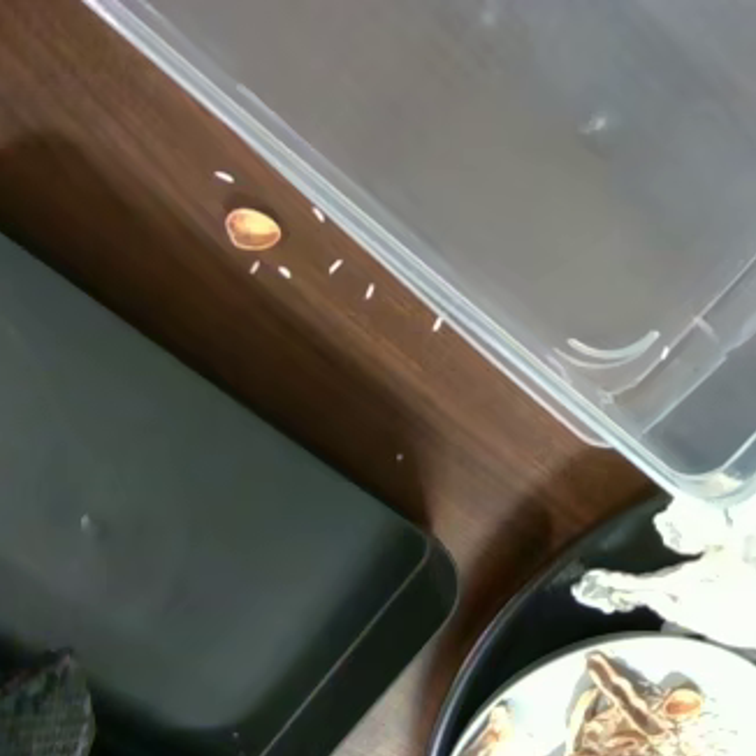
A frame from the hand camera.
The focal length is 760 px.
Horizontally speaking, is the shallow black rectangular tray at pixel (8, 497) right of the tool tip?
nope

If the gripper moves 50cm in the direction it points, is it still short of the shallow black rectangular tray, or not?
nope

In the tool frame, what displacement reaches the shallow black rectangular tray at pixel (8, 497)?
left by 19.0cm, down by 9.5cm, forward by 19.5cm

